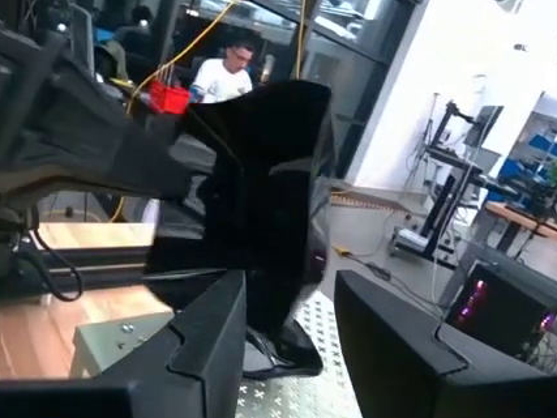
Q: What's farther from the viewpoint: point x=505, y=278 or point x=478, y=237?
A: point x=478, y=237
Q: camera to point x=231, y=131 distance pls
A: approx. 0.17m
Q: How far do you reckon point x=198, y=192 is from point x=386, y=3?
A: approx. 5.42m
